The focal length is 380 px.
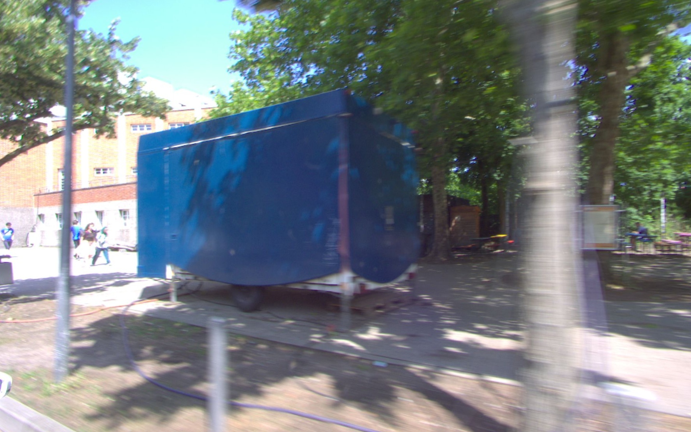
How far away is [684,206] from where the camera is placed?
2018cm

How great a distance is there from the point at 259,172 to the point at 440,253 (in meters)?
10.8

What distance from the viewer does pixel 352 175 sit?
495 cm

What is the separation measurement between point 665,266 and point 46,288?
57.0 ft

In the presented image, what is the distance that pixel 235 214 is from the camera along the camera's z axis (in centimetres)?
585

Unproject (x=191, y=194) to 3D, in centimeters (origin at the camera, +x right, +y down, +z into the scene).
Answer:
(-256, -34, 642)

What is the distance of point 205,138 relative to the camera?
627cm

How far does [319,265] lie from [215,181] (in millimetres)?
2353

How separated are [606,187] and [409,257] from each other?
4675 mm

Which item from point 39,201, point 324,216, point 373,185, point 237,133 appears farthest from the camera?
point 39,201

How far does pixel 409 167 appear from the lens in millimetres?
6585

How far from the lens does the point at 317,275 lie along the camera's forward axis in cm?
502

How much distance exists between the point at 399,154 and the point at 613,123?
4933 mm

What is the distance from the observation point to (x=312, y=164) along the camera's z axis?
5.10m

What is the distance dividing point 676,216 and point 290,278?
73.6 ft

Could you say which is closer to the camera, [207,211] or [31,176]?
[207,211]

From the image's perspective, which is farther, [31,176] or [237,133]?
[31,176]

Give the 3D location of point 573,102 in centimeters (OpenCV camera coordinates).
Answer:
(125, -60, 210)

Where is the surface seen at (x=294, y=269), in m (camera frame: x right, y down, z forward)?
(-0.69, 0.70, 5.21)

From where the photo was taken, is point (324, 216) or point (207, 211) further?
point (207, 211)

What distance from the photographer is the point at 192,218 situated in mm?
6392

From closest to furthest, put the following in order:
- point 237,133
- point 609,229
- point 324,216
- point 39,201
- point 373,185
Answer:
1. point 324,216
2. point 373,185
3. point 237,133
4. point 609,229
5. point 39,201

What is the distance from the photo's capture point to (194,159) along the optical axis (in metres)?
6.40
